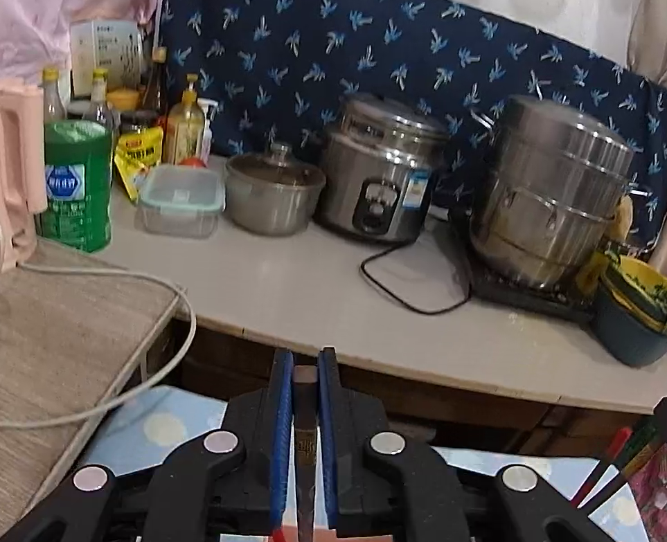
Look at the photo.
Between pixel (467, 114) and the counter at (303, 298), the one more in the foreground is the counter at (303, 298).
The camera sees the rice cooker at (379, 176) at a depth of 0.75 meters.
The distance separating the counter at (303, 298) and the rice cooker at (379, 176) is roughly 0.27 meters.
